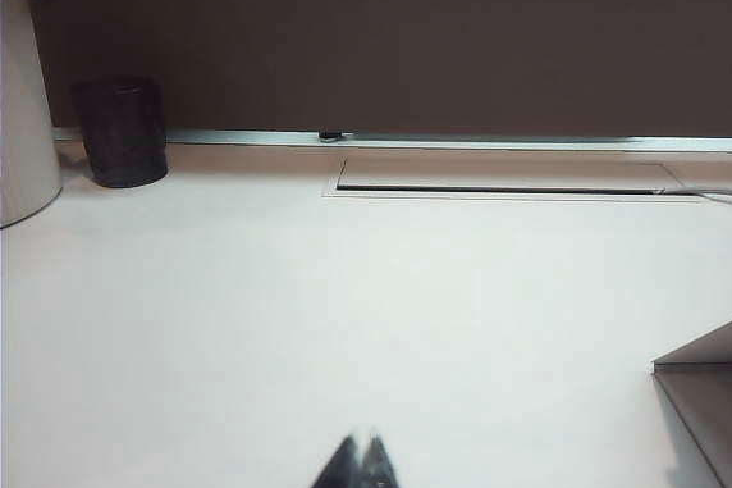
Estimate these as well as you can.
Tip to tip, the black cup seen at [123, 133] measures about 4 in.
